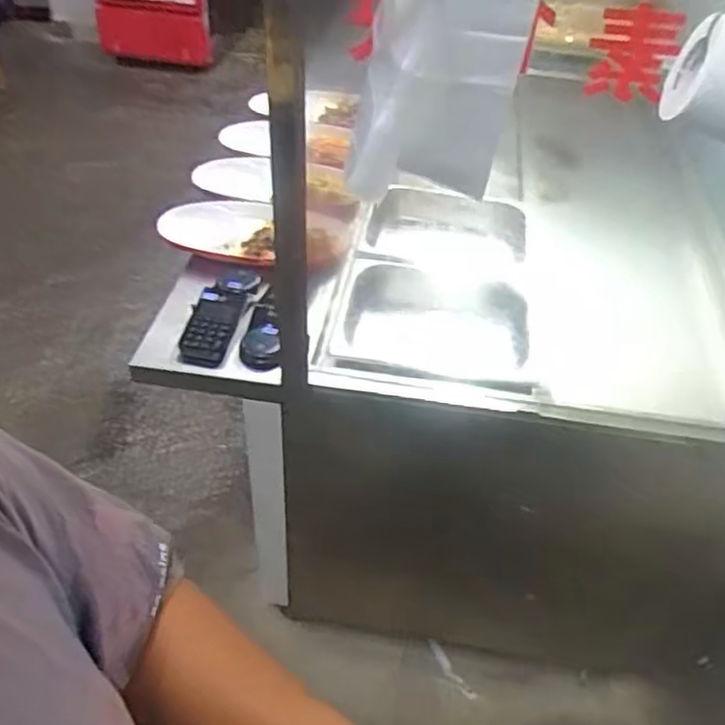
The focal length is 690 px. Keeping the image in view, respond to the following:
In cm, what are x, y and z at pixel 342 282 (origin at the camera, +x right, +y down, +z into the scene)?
(-3.5, -13.9, 121.1)

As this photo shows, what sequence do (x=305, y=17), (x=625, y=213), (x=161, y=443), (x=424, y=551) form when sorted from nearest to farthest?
(x=305, y=17)
(x=424, y=551)
(x=625, y=213)
(x=161, y=443)

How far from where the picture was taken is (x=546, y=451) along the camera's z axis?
1.013 metres

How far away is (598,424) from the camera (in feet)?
3.200

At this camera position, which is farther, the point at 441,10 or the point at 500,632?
the point at 500,632

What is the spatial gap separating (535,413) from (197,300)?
0.551 m

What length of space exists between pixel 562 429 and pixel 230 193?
30.22 inches

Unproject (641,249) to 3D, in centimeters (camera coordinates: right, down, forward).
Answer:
(64.0, -26.0, 159.1)

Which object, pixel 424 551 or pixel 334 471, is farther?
pixel 424 551

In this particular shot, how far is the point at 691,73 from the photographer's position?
618 mm

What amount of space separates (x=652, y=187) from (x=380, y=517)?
904 millimetres

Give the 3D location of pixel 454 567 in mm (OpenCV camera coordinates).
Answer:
(171, 381, 1290)

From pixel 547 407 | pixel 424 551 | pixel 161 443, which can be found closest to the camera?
pixel 547 407

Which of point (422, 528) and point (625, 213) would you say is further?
point (625, 213)

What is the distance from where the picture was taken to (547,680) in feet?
4.877

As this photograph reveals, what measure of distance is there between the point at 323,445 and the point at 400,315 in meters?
0.300

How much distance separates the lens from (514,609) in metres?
1.332

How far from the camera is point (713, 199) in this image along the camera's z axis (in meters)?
1.417

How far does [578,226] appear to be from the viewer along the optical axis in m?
1.618

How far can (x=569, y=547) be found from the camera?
1151 mm

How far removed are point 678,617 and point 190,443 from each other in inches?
49.81

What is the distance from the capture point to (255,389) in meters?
1.025

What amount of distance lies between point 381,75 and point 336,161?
803 millimetres
